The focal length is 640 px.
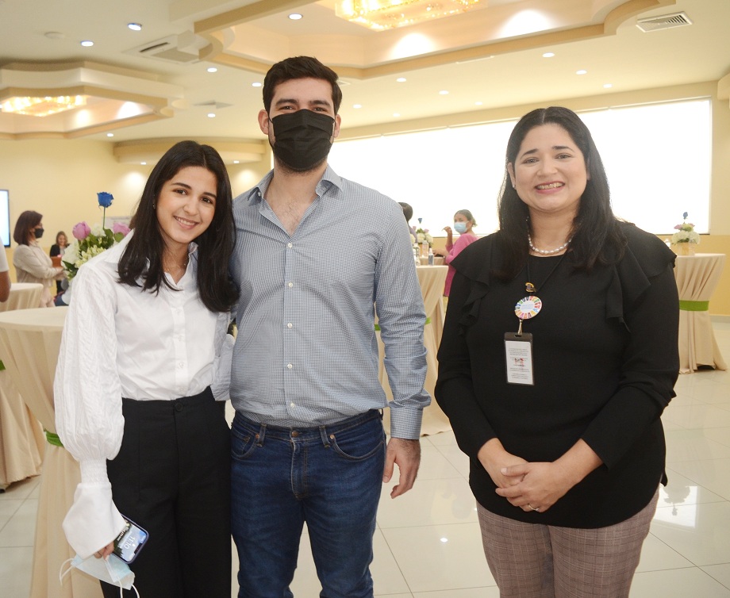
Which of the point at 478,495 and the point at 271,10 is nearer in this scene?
the point at 478,495

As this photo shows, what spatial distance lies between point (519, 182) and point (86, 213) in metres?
15.2

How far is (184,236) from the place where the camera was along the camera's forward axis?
1.63 m

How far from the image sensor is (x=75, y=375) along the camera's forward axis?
146 cm

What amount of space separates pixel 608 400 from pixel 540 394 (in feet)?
0.49

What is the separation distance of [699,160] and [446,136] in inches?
183

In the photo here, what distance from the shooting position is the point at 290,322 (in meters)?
1.66

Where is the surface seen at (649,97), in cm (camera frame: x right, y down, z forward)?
(484, -342, 1087)

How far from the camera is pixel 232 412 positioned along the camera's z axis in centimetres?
537

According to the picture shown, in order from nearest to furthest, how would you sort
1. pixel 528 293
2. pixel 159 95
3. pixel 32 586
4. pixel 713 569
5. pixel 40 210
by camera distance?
pixel 528 293, pixel 32 586, pixel 713 569, pixel 159 95, pixel 40 210

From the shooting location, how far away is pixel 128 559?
1.49 meters

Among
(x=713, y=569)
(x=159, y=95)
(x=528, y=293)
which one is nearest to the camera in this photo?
(x=528, y=293)

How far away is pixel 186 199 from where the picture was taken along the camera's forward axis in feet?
5.35

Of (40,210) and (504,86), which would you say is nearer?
(504,86)

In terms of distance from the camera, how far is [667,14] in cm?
690

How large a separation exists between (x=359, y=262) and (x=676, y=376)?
82cm

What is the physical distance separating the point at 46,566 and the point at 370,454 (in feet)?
4.48

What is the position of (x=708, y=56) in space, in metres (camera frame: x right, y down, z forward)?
(4.77, -3.36, 8.86)

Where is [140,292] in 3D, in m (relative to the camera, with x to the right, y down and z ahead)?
(-0.55, -0.02, 1.55)

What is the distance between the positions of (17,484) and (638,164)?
1070 centimetres

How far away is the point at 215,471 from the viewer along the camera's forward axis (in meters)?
1.66

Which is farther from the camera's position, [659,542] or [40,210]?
[40,210]

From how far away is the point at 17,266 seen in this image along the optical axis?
6547mm
